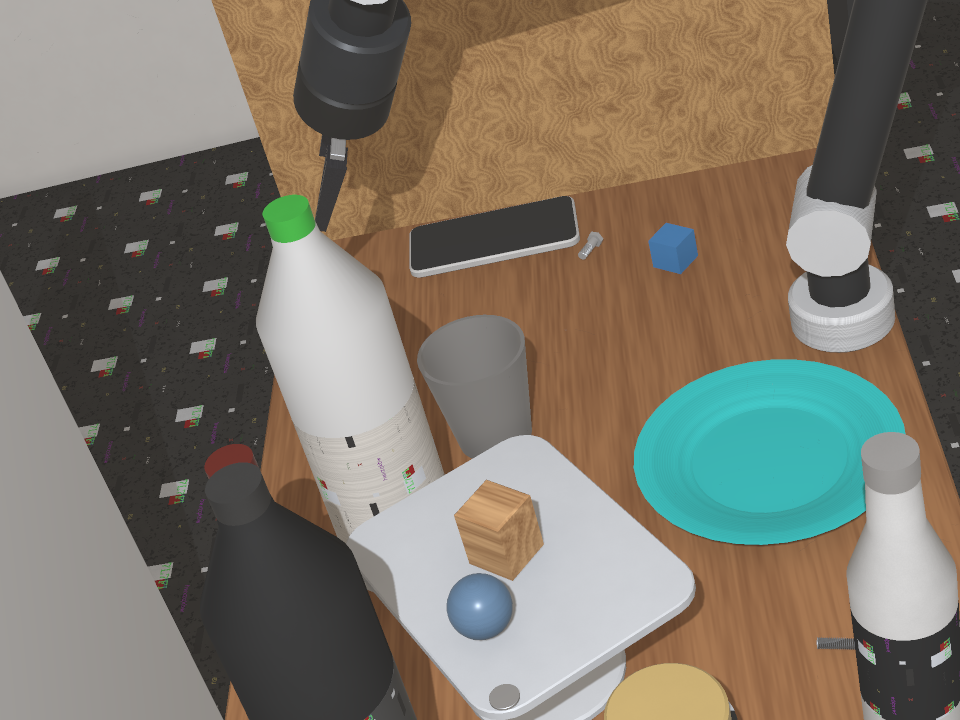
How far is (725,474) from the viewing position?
120.7cm

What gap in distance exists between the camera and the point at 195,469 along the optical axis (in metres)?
2.821

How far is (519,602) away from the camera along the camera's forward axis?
3.315 ft

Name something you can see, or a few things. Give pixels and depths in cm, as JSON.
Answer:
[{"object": "block", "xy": [673, 248], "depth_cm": 139.9}, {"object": "bolt", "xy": [591, 243], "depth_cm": 146.1}]

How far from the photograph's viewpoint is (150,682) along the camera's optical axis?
1813mm

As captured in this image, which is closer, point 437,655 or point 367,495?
point 437,655

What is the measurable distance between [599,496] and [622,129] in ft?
1.960

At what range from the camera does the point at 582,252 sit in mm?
1454

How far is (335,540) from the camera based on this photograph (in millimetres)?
888

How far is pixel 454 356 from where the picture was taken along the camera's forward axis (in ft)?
4.233

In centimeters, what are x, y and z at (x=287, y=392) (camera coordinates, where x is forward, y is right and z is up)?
(109.1, -12.7, -2.2)

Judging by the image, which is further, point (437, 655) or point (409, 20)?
point (409, 20)

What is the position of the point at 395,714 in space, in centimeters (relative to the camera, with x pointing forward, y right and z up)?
(92.7, -4.8, -20.0)

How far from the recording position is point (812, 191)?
4.025ft

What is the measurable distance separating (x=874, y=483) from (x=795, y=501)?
1.004ft

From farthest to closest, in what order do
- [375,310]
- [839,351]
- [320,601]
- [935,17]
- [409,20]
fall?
1. [935,17]
2. [839,351]
3. [409,20]
4. [375,310]
5. [320,601]

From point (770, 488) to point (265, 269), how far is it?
85.97 inches

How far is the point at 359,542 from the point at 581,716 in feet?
0.599
